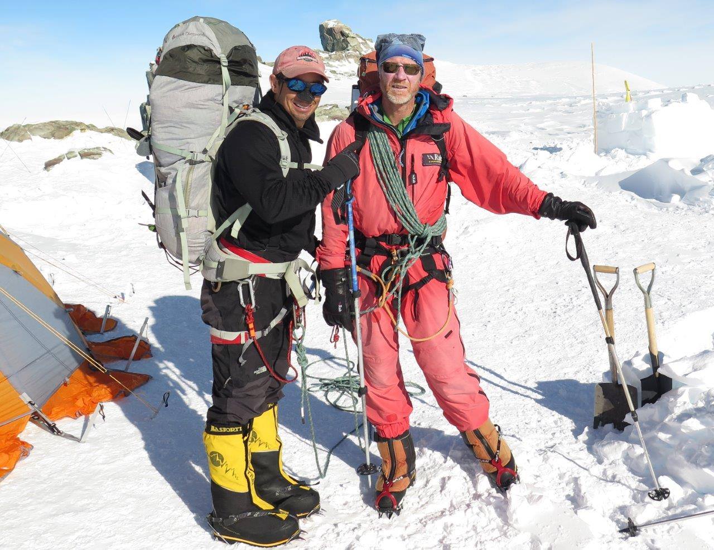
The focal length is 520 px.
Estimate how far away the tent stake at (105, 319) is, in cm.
551.2
